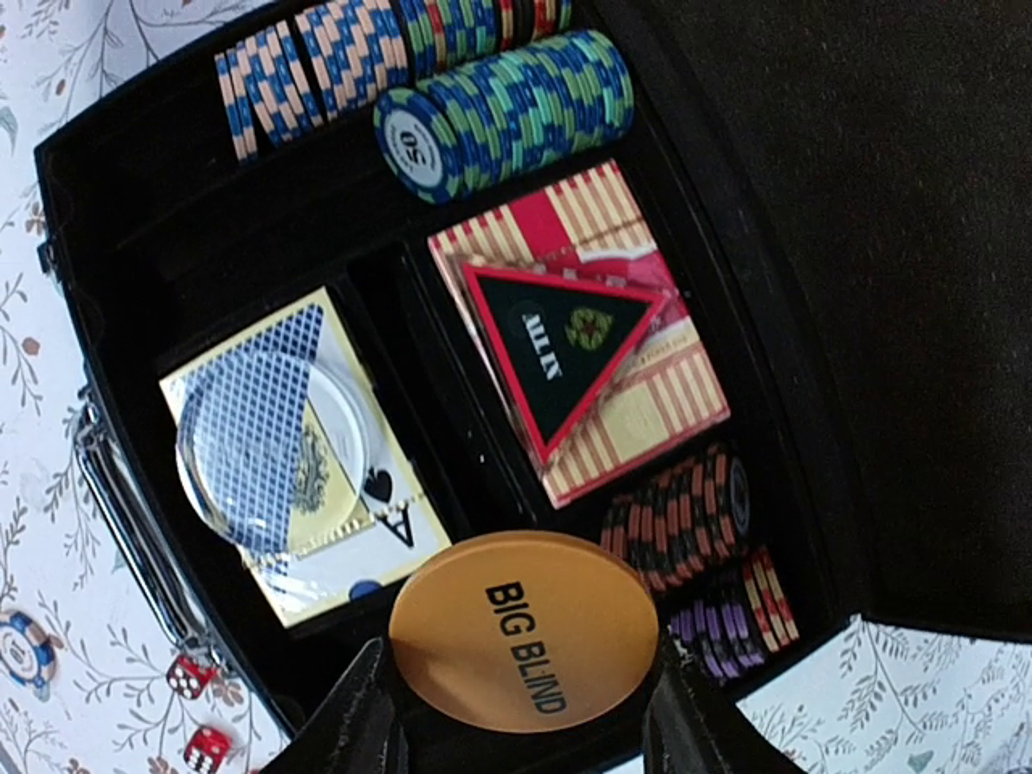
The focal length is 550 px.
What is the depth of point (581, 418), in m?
0.15
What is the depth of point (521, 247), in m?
0.16
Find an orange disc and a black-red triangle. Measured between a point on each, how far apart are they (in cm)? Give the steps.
Orange disc: at (524, 632), depth ≈ 8.5 cm
Black-red triangle: at (565, 334), depth ≈ 15.3 cm
Gap in the image plane ≈ 5.7 cm
Depth gap = 15.3 − 8.5 = 6.8 cm
Distance = √(gap in the image plane² + depth gap²) = √(5.7² + 6.8²) = 8.9 cm
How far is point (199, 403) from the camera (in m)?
0.15
